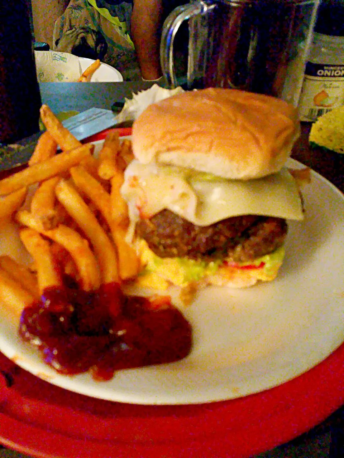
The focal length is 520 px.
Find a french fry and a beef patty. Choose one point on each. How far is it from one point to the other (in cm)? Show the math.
French fry: pixel (105, 210), depth ≈ 32.2 cm
Beef patty: pixel (213, 237), depth ≈ 30.5 cm
Difference across the image ≈ 6.7 cm
Depth difference = 32.2 - 30.5 = 1.7 cm
Total distance = √(difference across the image² + depth difference²) = √(6.7² + 1.7²) = 6.9 cm
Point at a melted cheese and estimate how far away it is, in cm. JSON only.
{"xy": [208, 194], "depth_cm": 30.3}
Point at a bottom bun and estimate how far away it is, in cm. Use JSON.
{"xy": [203, 272], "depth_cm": 31.7}
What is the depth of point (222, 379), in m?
0.255
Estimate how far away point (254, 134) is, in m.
0.290
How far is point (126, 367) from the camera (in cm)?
26.1
